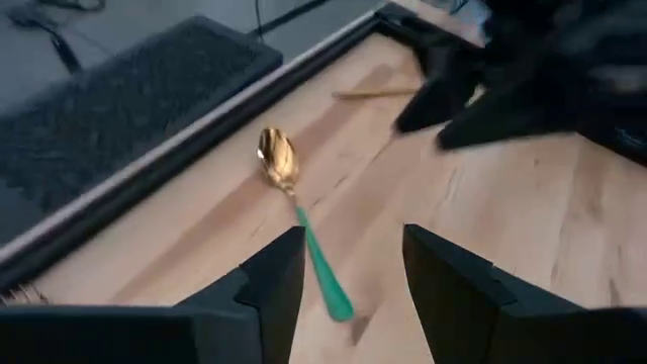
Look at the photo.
Input: What's the depth of the green handle in this frame?
Output: roughly 28.0 cm
Input: sideways and vertical correction to aim the gripper at the green handle?
Output: 0.2 cm left / 13.1 cm down
